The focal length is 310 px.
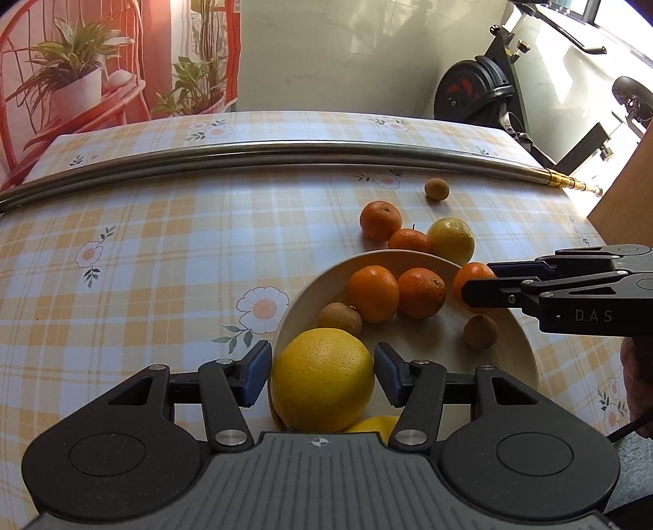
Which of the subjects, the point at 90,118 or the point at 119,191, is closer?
the point at 119,191

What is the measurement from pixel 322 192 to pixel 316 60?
1.203m

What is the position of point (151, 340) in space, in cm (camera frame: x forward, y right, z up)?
(19.2, -12.1, -4.6)

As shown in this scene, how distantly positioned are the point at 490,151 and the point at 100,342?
0.599 meters

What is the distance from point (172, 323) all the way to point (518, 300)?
0.231 meters

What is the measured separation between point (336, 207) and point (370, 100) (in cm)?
135.2

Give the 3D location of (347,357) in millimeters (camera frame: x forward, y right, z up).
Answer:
(137, 12, -38)

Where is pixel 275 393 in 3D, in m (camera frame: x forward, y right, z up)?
(0.135, -0.021, -0.055)

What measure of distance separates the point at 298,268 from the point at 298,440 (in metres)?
0.191

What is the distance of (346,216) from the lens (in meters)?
0.290

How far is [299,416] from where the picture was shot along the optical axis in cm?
12.7

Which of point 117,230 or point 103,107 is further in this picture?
point 103,107

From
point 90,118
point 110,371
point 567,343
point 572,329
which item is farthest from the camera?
point 90,118

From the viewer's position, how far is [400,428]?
6.3cm

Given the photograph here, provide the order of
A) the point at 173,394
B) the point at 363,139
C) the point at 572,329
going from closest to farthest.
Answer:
1. the point at 173,394
2. the point at 572,329
3. the point at 363,139

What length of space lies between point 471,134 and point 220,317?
1.757 feet

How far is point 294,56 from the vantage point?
3.559ft

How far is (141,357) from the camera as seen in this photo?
0.183 meters

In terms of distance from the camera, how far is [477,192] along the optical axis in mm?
353

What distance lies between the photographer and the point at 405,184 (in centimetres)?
33.7

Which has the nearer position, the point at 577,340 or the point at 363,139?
the point at 577,340

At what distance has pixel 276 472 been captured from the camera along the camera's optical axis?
5.1 cm

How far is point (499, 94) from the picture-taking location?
2.810 feet
